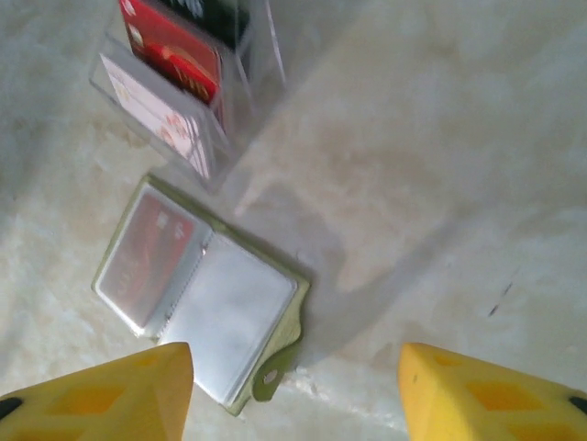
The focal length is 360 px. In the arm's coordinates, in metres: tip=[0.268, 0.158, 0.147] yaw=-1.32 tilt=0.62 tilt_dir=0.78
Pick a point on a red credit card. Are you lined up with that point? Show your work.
Red credit card: at (161, 40)
Spot straight below the gripper: (370, 297)
Gap right in the picture ≈ -0.109 m
Gap up in the picture ≈ 0.153 m
Picture right, in the arm's axes = (cos(yaw), sin(yaw)) = (cos(-1.32), sin(-1.32)) = (0.248, -0.969)
Picture up, in the arm's axes = (-sin(yaw), cos(yaw)) = (0.969, 0.248)
Move = gap right × picture right + gap up × picture up = -0.109 × (0.248, -0.969) + 0.153 × (0.969, 0.248) = (0.121, 0.144) m
Goal = tip + move = (0.268, 0.158) + (0.121, 0.144) = (0.389, 0.302) m
Distance to move = √(0.121² + 0.144²) = 0.188 m
Lined up (within 0.02 m)? 0.188 ≥ 0.02, so no
